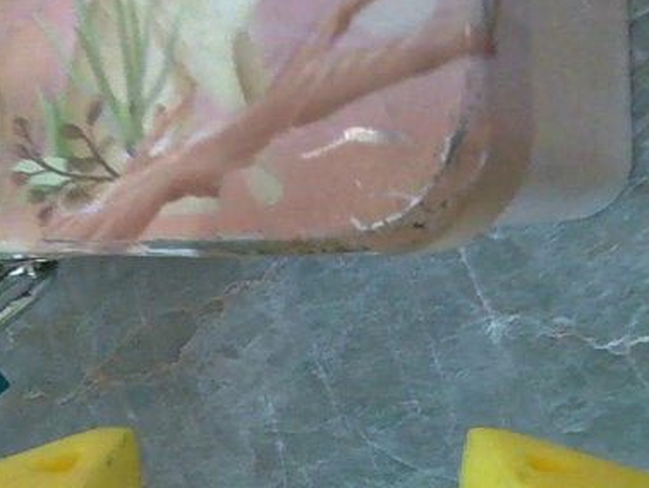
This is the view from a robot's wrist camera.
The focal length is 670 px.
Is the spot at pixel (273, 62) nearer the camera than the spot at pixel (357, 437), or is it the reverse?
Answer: The spot at pixel (273, 62), it seems.
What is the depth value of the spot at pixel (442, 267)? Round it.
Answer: Around 16 cm.
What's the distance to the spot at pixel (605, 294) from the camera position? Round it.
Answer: Somewhere near 14 cm.
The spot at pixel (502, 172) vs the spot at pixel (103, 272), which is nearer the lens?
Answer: The spot at pixel (502, 172), it seems.
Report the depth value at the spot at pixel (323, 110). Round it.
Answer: The depth is 7 cm.
